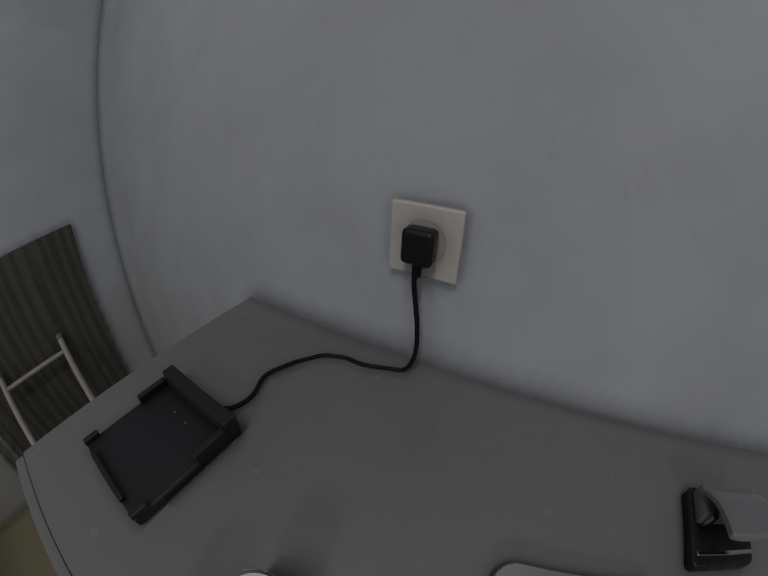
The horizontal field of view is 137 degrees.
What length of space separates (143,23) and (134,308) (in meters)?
1.039

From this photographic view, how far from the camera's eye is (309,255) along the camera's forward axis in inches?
17.48

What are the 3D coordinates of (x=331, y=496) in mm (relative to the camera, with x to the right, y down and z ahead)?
(-48, 192, 250)

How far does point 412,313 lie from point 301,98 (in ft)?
1.009

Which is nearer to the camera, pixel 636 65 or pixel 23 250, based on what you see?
pixel 636 65

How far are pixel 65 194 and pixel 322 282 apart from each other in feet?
3.421

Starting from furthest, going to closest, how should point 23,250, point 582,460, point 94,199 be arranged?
point 94,199 > point 23,250 > point 582,460

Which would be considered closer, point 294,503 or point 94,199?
point 294,503

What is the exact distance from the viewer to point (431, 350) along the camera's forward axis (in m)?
0.412

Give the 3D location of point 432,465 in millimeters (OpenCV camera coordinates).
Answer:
(48, 177, 285)

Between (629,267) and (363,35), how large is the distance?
1.210ft

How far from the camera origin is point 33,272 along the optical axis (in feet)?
1.949

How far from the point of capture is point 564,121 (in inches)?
9.10

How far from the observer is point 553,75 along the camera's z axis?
21.6 centimetres

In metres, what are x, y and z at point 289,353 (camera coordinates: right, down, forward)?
(-0.131, 0.091, 0.427)

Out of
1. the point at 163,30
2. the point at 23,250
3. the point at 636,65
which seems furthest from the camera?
the point at 23,250

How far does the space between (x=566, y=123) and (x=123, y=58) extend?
1017 mm

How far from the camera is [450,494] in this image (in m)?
0.255

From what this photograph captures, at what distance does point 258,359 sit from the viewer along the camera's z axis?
410 mm

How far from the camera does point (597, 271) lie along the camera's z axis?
0.891ft

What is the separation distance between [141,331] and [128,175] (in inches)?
28.19

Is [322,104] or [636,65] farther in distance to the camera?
[322,104]

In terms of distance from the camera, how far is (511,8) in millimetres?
201
